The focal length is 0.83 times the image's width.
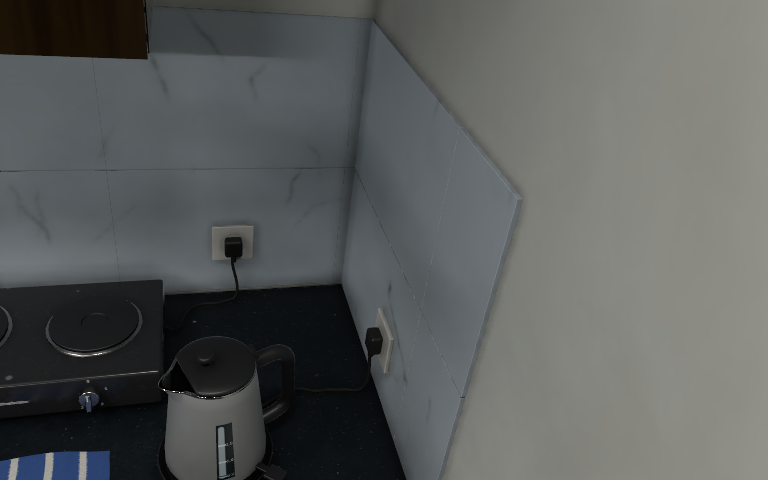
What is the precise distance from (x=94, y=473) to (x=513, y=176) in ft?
2.61

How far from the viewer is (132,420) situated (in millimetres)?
1093

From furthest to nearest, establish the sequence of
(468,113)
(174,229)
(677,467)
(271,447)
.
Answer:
1. (174,229)
2. (271,447)
3. (468,113)
4. (677,467)

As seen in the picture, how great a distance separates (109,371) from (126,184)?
349 mm

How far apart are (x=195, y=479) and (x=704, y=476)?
29.47 inches

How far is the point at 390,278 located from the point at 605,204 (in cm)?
60.4

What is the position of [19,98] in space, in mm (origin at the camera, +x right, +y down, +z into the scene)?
(-607, -236, 1070)

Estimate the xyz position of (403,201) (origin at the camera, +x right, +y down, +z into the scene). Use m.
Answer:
(0.031, -0.061, 1.018)

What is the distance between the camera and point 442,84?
86.1 centimetres

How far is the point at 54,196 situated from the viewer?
1182 millimetres

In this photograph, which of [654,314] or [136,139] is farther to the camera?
[136,139]

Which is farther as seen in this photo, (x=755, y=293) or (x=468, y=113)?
(x=468, y=113)

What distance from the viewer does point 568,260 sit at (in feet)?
1.93

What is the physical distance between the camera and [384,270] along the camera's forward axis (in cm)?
113.6

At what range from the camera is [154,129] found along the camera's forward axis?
115.9 cm

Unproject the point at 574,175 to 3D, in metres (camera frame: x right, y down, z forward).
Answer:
(0.170, -0.058, 0.574)

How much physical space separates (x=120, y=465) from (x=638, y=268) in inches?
34.44

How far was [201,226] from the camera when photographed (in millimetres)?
1299

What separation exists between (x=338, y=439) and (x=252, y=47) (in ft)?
2.29

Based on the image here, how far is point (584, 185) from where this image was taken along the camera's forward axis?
560 mm

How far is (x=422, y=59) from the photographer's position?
930mm

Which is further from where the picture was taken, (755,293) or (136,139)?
(136,139)

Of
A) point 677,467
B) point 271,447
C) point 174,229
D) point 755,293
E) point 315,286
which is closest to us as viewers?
point 755,293
